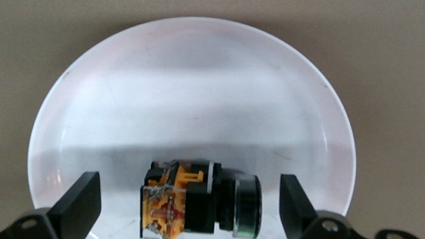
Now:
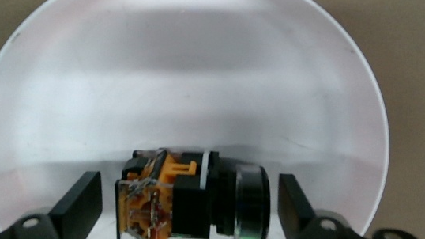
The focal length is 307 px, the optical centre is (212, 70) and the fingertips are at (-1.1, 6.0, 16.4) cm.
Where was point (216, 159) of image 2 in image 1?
[219, 169]
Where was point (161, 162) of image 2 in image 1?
[175, 171]
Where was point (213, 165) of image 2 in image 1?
[217, 174]
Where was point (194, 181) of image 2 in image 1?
[202, 187]
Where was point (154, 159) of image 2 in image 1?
[168, 169]
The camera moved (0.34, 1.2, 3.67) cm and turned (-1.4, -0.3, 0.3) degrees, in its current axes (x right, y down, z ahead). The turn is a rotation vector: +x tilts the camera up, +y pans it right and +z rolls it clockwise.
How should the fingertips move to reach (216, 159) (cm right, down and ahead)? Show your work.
Match in image 1: (219, 169)
Lens distortion: small
Without the rotation = (219, 169) rotated by (1.4, 0.3, -0.3) degrees = (221, 161)
Parallax in x = 221 − 216 = 5 px, too small to triangulate
Estimated depth ≈ 14.9 cm
Right of the camera = (x − centre x) × depth ÷ focal length = (216 − 212) × 14.9 ÷ 307 = 0.2 cm
Down from the camera = (y − centre y) × depth ÷ focal length = (159 − 70) × 14.9 ÷ 307 = 4.3 cm
Offset = (right, down, depth) − fingertips = (0.2, 4.3, 14.9) − (-1.1, 6.0, 16.4) = (1.3, -1.7, -1.5) cm
Between the fingers? maybe
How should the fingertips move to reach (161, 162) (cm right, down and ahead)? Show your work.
Match in image 1: (175, 171)
Lens distortion: small
Without the rotation = (175, 171) rotated by (1.4, 0.3, -0.3) degrees = (177, 163)
Parallax in x = 177 − 161 = 16 px
Pixels from centre = 177 − 212 = -35 px
Depth = (focal length × move right − pixels from centre × move ahead) ÷ parallax = (307 × 0.34 − (-35) × 3.67) ÷ 16 = (104.38 − (-128.45)) ÷ 16 = 232.83 ÷ 16 = 14.6 cm
Right of the camera = (x − centre x) × depth ÷ focal length = (161 − 212) × 14.6 ÷ 307 = -2.4 cm
Down from the camera = (y − centre y) × depth ÷ focal length = (162 − 70) × 14.6 ÷ 307 = 4.4 cm
Offset = (right, down, depth) − fingertips = (-2.4, 4.4, 14.6) − (-1.1, 6.0, 16.4) = (-1.3, -1.6, -1.8) cm
Between the fingers? no
